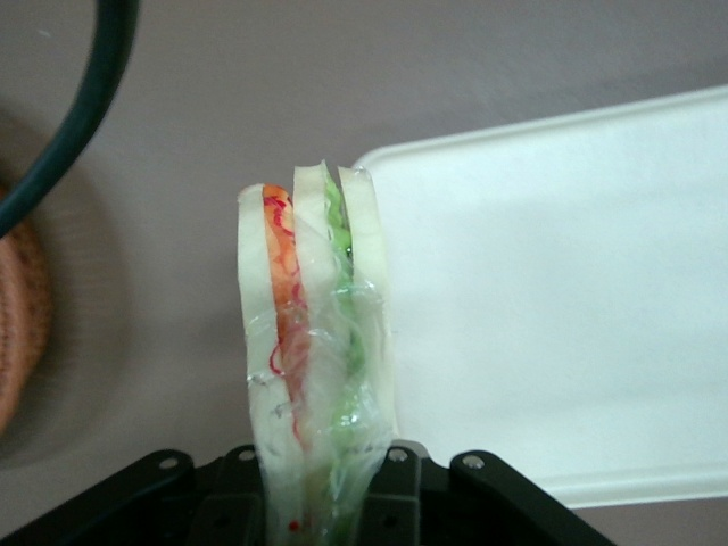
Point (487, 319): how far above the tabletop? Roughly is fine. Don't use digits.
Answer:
Zero inches.
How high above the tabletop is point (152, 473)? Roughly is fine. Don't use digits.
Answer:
Nine inches.
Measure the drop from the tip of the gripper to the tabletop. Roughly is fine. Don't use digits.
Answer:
Six inches.
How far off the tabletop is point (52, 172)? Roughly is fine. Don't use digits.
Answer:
Five inches.
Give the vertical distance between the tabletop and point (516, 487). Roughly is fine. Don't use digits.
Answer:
Nine inches.
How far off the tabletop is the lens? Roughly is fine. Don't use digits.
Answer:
Twelve inches.
